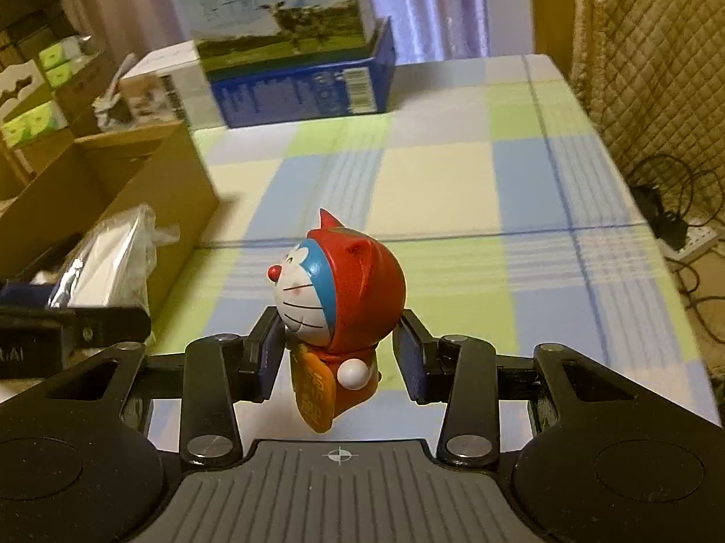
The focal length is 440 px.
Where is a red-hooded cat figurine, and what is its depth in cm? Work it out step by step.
Position in the image: (341, 283)
Edges: (286, 328), (404, 302)
Size in the image = √((404 − 286)² + (328 − 302)²) = 121 px
Physical size ≈ 3.5 cm
Depth = focal length × physical size / size in the image = 440 × 3.5 / 121 = 12.7 cm
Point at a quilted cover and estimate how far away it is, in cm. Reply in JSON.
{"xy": [666, 40], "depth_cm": 58.1}
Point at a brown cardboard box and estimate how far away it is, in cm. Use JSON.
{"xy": [111, 173], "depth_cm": 58.3}
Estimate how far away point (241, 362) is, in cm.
9.7
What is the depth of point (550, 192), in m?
0.459
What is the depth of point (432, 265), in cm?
42.2
